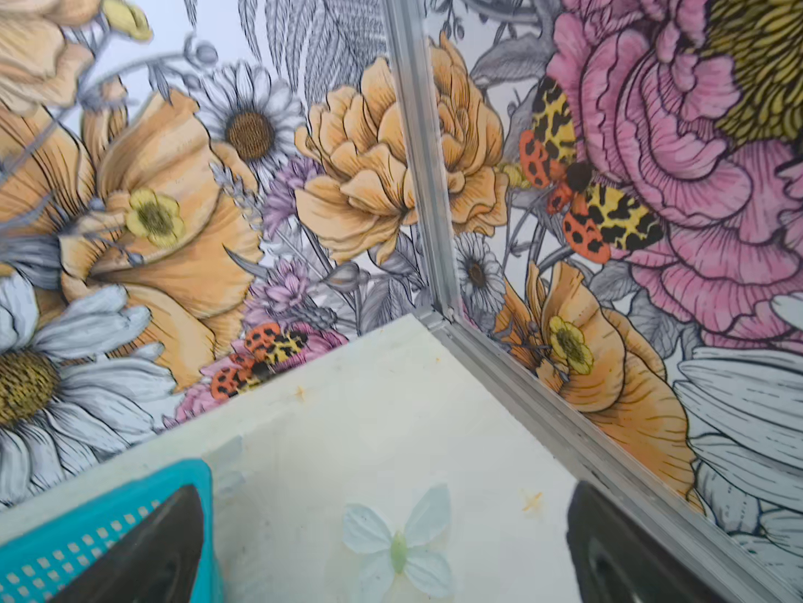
How far are the gripper fingertips from the teal basket at pixel (18, 574)? I need it in centimeters. Number only. 36.9
